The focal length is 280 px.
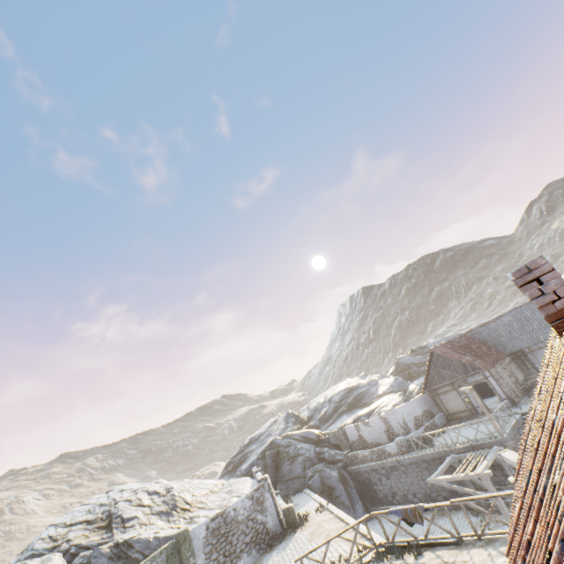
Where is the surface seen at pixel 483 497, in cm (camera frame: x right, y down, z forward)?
(663, 709, 928)

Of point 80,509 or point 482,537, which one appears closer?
point 482,537

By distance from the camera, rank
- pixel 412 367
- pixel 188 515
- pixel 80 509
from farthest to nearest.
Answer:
pixel 412 367 → pixel 80 509 → pixel 188 515

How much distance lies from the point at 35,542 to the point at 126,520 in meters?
5.41

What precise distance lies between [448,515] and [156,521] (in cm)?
1914

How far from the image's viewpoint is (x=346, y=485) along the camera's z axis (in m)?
24.2

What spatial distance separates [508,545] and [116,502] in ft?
88.4

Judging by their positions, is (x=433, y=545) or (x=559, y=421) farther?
(x=433, y=545)

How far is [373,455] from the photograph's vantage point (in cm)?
2361

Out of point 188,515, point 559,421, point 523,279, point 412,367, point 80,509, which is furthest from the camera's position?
point 412,367

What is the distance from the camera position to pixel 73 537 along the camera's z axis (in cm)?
1753

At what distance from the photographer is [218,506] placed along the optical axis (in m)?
21.4

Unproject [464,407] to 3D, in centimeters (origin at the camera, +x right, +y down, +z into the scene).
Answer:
(1514, 1040, 2334)

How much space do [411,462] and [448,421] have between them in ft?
19.7

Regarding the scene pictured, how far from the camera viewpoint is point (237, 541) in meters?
15.5

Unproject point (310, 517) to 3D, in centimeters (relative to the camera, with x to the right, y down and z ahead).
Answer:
(183, 1505, 1800)

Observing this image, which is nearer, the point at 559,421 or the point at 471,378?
the point at 559,421

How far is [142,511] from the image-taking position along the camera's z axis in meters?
20.3

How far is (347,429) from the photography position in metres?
26.7

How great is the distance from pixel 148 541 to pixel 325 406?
27451 millimetres

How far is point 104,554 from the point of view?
14.5 metres

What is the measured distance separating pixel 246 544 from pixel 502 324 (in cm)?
2706

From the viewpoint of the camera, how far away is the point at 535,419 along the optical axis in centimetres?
487
